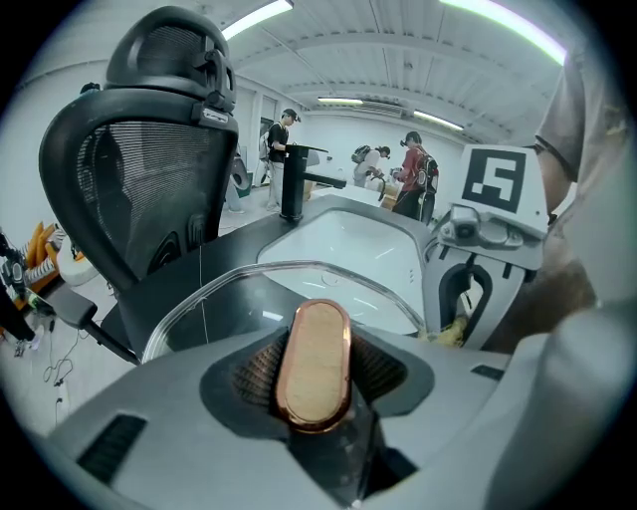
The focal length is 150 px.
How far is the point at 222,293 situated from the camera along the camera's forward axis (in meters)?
0.167

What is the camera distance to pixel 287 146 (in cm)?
30.0

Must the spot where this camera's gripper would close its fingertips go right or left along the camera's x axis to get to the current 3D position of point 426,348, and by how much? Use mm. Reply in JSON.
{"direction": "right", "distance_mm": 47}

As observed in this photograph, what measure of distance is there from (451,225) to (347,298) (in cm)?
14.6

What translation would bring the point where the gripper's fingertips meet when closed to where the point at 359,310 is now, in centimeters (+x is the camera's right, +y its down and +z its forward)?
(4.6, 1.8, 7.1)

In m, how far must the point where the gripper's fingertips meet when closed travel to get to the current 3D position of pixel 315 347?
0.024

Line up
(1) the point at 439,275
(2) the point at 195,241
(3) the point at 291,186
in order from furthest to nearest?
(2) the point at 195,241 > (3) the point at 291,186 > (1) the point at 439,275

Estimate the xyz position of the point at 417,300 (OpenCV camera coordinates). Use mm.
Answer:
(163, 76, 213)

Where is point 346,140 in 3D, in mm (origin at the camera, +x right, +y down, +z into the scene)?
(821, -3191, 3597)

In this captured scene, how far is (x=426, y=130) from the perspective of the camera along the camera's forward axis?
2498 mm

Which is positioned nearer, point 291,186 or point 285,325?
point 285,325

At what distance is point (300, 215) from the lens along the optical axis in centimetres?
39.3

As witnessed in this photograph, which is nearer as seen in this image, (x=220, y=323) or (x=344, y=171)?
(x=220, y=323)

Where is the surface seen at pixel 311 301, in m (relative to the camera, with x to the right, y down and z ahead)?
(-0.005, 0.037, 0.114)

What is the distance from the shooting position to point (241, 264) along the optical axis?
0.724ft

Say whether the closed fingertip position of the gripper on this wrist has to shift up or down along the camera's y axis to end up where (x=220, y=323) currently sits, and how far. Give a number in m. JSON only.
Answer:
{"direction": "down", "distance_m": 0.021}

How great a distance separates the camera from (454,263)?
0.116 meters

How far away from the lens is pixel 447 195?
2773mm

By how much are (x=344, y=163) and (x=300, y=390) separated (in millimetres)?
4647

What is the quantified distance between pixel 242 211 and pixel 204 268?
2638 millimetres

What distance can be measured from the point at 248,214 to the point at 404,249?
254.1 cm

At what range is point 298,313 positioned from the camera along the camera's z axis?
4.18 inches

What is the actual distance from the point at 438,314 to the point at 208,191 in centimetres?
58.6

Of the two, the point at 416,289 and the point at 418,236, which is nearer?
the point at 416,289

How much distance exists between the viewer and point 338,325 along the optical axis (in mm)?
103

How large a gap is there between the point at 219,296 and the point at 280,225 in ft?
0.730

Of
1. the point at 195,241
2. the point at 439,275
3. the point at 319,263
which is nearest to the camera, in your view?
the point at 439,275
